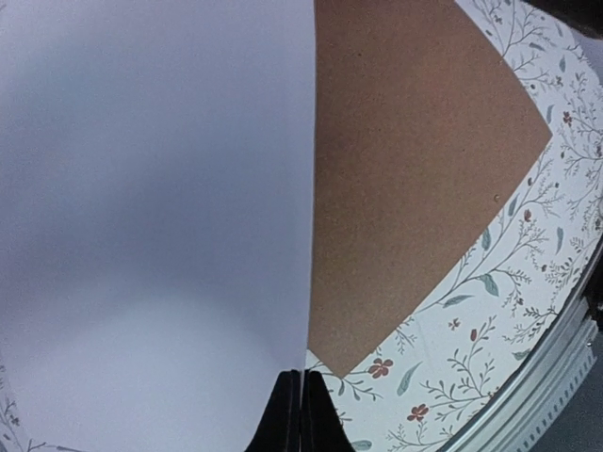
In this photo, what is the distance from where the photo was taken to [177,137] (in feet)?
0.631

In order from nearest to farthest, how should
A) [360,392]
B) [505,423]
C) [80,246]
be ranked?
[80,246] < [360,392] < [505,423]

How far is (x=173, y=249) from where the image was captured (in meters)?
0.191

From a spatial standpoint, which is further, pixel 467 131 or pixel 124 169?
pixel 467 131

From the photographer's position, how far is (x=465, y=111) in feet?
0.748

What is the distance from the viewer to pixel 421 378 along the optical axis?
221mm

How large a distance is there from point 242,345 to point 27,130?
0.739 ft

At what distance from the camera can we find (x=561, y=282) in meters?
0.248

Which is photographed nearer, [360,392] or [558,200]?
[360,392]

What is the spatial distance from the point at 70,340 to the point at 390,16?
352 mm

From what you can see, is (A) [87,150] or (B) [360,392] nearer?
(A) [87,150]

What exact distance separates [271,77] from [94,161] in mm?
134

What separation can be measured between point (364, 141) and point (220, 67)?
0.112 metres

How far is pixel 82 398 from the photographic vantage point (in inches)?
7.06

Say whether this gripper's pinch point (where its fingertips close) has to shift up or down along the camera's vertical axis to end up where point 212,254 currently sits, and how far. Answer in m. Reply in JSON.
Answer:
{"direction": "up", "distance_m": 0.031}

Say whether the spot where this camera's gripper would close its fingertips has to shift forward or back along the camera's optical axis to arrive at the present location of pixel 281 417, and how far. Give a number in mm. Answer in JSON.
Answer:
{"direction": "back", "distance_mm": 28}

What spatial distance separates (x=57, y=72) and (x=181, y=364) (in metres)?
0.234

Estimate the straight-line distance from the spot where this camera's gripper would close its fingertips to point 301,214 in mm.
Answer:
126

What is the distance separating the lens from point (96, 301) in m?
0.182

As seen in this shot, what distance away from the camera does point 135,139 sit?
0.188 meters

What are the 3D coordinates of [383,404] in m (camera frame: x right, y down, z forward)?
(0.066, 0.142, 0.215)

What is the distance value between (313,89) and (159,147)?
11.0cm

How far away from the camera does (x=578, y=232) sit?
0.255 metres

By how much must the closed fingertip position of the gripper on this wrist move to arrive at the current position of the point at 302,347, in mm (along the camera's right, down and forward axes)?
(3, 33, 111)

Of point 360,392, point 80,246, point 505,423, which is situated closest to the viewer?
point 80,246

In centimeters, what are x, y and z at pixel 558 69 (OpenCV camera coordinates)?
(30.1, -17.7, 25.9)

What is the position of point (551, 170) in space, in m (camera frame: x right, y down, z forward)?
(0.251, -0.050, 0.248)
